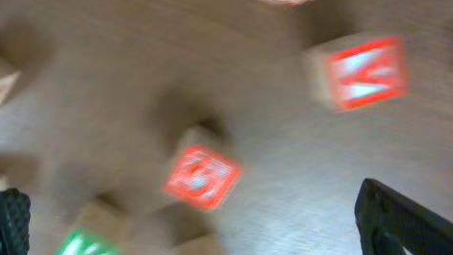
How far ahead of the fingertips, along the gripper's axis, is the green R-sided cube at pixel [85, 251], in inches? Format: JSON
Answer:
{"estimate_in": 2.1}
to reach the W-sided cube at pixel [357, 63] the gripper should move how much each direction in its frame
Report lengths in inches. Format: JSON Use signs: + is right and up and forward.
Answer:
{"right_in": 3.3, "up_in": 0.7, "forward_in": 2.8}
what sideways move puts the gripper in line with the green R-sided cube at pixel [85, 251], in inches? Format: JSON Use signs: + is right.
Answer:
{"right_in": -2.3}
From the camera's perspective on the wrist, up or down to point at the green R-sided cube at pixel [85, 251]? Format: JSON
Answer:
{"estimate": "down"}
